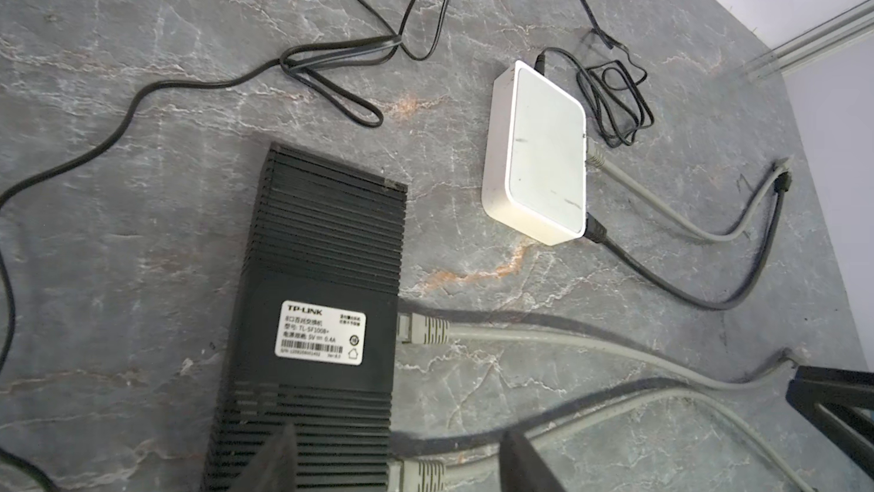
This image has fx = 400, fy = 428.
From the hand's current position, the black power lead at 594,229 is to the right.
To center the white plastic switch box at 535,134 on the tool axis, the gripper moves 10.0cm to the right and 2.5cm up.
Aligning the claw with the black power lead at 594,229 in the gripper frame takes 14.7cm to the right and 3.5cm down.
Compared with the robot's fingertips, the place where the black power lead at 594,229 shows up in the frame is higher.
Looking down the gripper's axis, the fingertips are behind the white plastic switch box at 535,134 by 19.6cm.
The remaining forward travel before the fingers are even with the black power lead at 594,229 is 18.6cm.
